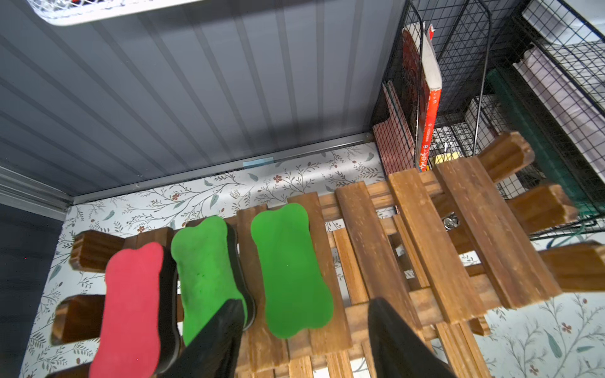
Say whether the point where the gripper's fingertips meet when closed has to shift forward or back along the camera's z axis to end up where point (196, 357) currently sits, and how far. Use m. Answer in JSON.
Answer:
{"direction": "back", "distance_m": 0.033}

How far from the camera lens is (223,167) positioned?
1.674 ft

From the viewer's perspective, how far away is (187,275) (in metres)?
0.126

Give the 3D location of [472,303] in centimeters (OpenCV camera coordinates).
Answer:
(10.5, 6.6, 13.0)

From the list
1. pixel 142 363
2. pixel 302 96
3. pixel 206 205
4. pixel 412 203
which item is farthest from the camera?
pixel 206 205

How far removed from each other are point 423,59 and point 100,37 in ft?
1.390

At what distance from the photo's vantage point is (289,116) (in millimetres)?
446

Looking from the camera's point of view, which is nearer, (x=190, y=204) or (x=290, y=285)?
(x=290, y=285)

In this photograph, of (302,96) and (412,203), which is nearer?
(412,203)

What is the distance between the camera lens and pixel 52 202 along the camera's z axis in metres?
0.505

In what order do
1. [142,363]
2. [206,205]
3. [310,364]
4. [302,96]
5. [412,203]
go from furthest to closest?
[206,205], [302,96], [310,364], [412,203], [142,363]

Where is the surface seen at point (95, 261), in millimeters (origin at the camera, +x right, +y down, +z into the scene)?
(-138, 45, 141)

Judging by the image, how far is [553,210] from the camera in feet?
0.412

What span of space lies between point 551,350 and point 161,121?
74.4 centimetres

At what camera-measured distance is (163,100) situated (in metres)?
0.365

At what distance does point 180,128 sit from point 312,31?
30.0 centimetres

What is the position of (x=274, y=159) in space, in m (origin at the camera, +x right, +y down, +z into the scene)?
(-0.065, -0.064, 0.505)

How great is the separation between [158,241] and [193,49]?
27.2 centimetres

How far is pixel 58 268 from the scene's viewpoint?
442 mm

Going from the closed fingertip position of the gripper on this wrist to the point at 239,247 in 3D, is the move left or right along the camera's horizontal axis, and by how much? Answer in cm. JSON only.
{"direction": "left", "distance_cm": 4.6}

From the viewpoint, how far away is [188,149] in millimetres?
479

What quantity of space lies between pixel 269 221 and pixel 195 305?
0.193 ft

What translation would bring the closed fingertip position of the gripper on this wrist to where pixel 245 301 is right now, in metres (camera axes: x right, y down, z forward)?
(-0.031, 0.007, 0.021)

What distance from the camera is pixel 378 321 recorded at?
0.083m

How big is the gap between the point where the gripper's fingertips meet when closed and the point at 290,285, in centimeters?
2.2

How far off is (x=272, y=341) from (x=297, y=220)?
7.1 centimetres

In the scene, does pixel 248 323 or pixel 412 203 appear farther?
pixel 412 203
